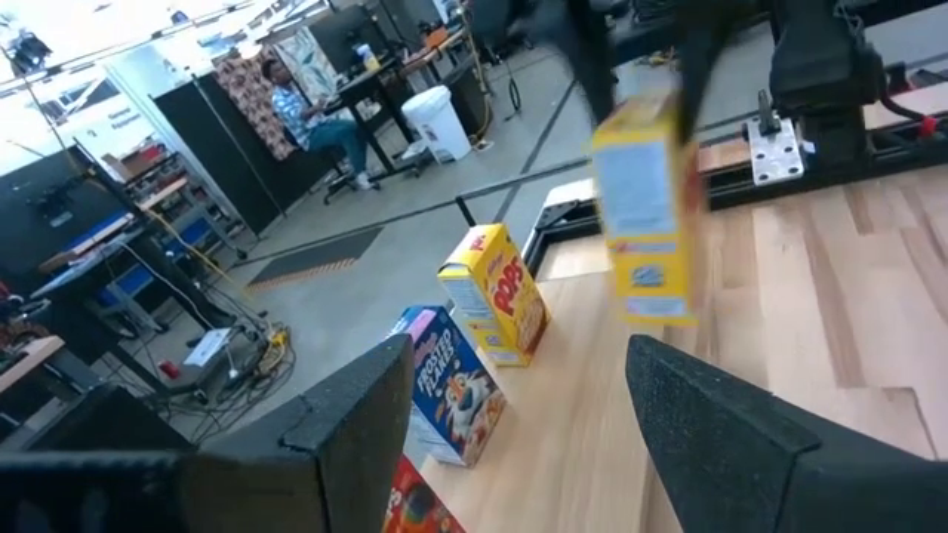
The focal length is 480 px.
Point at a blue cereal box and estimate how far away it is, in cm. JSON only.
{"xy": [459, 400], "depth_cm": 39.0}
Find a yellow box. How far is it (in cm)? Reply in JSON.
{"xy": [485, 279], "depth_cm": 42.2}
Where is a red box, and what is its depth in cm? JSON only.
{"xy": [412, 495], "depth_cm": 30.1}
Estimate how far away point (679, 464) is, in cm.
8.3
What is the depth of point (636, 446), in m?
0.344
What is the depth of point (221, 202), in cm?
493.3
